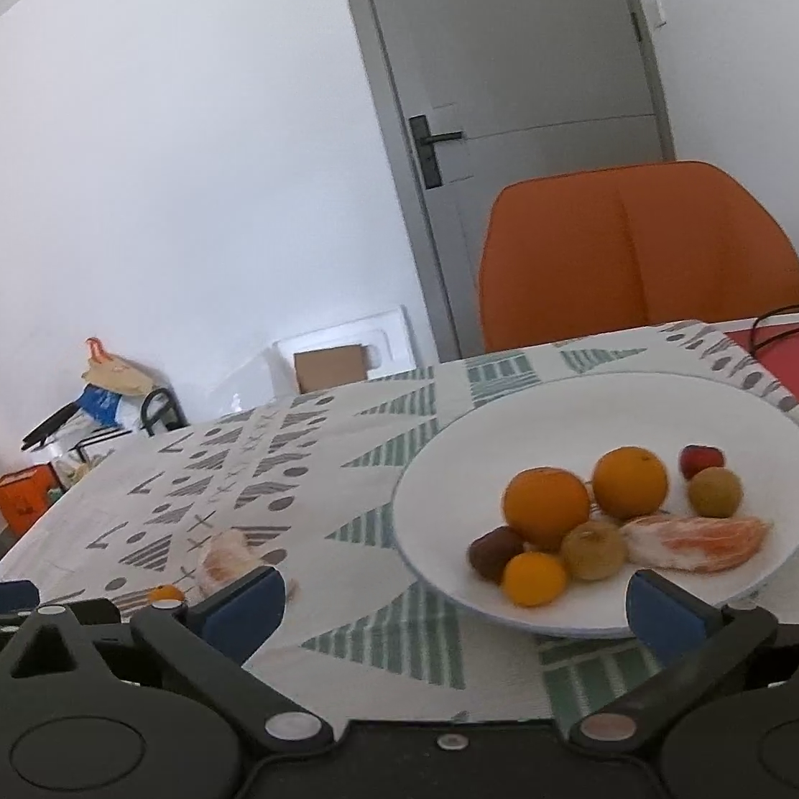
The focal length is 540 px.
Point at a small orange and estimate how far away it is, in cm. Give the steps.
Position in the image: (546, 502)
Endpoints: (517, 531), (574, 475)
Span in pixels = sqrt((574 - 517)**2 + (531 - 475)**2) = 80 px
Real span ~ 3.6 cm
Depth = focal length * real span / span in pixels = 540 * 3.6 / 80 = 24.3 cm
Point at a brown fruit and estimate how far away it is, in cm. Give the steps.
Position in the image: (491, 551)
Endpoints: (477, 573), (512, 529)
Span in pixels = sqrt((512 - 477)**2 + (573 - 529)**2) = 56 px
Real span ~ 2.5 cm
Depth = focal length * real span / span in pixels = 540 * 2.5 / 56 = 24.1 cm
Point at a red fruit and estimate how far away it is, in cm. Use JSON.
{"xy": [694, 457], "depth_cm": 25.2}
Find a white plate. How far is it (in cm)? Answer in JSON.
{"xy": [446, 499], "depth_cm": 27.4}
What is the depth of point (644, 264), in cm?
71.2
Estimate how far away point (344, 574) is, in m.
0.274
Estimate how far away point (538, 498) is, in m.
0.237
